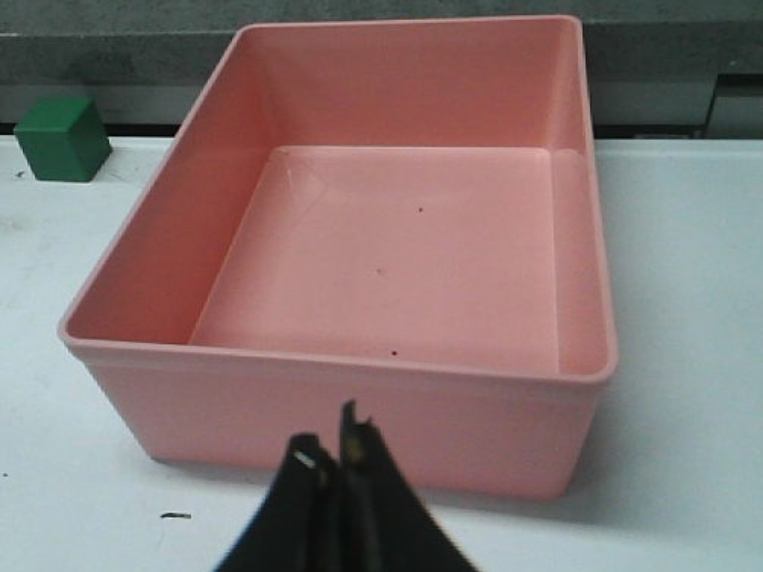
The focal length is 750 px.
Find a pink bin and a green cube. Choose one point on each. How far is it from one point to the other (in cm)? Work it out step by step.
Pink bin: at (366, 222), depth ≈ 52.6 cm
Green cube: at (62, 138), depth ≈ 58.2 cm
Difference in the image plane ≈ 24.2 cm
Depth difference = 58.2 − 52.6 = 5.6 cm
Straight-line distance = √(difference in the image plane² + depth difference²) = √(24.2² + 5.6²) = 24.8 cm
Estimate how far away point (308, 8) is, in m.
0.579
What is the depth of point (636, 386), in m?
0.405
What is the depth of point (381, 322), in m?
0.456
